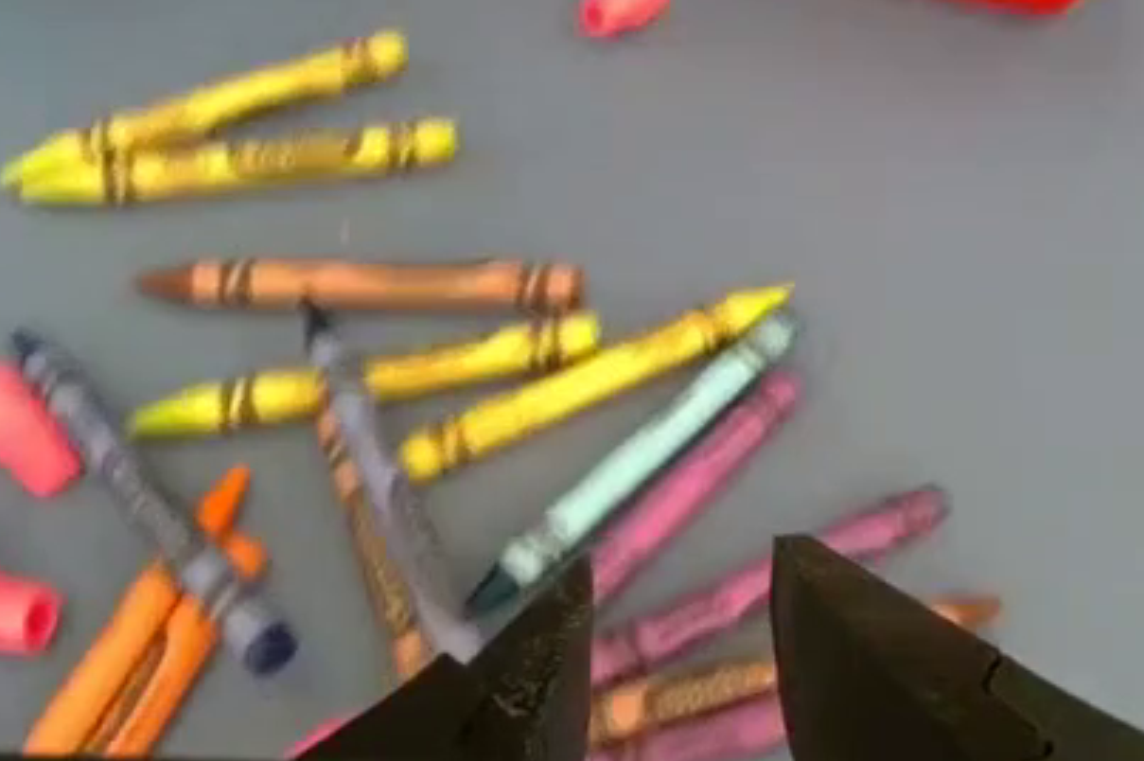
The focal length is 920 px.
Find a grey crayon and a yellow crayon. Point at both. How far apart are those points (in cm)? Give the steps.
Grey crayon: pixel (256, 634), depth ≈ 14.3 cm
Yellow crayon: pixel (506, 415), depth ≈ 17.8 cm
Difference in the image plane ≈ 5.0 cm
Depth difference = 17.8 − 14.3 = 3.5 cm
Distance = √(difference in the image plane² + depth difference²) = √(5.0² + 3.5²) = 6.1 cm
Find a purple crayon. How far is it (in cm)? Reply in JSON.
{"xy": [691, 484], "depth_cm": 17.5}
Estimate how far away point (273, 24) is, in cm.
22.6
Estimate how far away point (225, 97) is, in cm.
20.7
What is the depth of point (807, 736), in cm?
9.0
